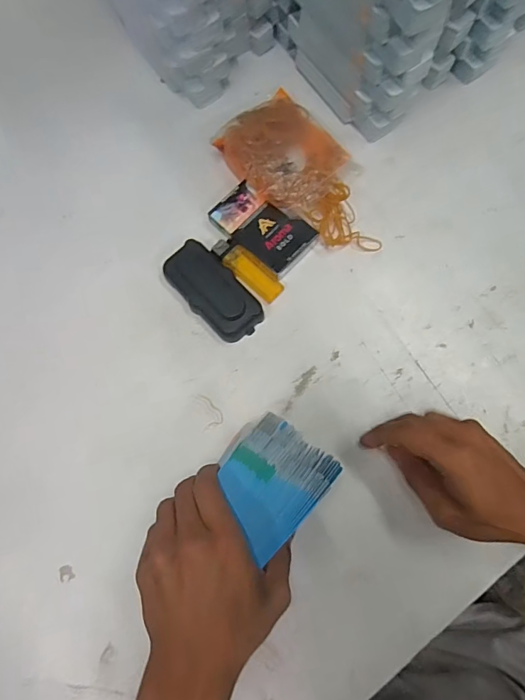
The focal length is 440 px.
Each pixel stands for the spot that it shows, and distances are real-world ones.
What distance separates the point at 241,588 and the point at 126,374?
0.733 ft

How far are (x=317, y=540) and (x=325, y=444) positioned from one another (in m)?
0.083

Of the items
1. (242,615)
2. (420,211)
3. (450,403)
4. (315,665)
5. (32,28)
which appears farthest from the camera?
(32,28)

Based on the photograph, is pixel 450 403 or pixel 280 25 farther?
pixel 280 25

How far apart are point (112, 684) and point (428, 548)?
0.941 feet

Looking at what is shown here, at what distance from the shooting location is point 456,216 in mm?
444

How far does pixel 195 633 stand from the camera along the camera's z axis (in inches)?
10.82

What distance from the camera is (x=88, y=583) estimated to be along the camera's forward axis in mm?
380

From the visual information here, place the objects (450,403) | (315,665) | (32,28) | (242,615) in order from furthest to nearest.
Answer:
1. (32,28)
2. (450,403)
3. (315,665)
4. (242,615)

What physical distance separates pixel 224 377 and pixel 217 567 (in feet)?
0.577

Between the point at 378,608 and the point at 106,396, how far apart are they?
30.6 centimetres

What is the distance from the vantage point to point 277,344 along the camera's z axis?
424 millimetres

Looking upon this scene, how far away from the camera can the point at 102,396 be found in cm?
41.9

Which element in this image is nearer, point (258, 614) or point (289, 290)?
point (258, 614)

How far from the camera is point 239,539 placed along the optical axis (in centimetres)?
30.4

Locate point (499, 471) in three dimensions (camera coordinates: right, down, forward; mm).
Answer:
(170, 87, 314)

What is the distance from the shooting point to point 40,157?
49.0 cm

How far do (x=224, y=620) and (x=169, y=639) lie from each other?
0.036 meters

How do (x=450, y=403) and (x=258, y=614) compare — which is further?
(x=450, y=403)

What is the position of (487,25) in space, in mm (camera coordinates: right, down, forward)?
(218, -315, 424)

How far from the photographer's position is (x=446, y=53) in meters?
0.451

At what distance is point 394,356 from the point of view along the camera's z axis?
1.370 ft

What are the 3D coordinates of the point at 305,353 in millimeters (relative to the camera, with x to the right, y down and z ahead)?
(41, 4, 422)
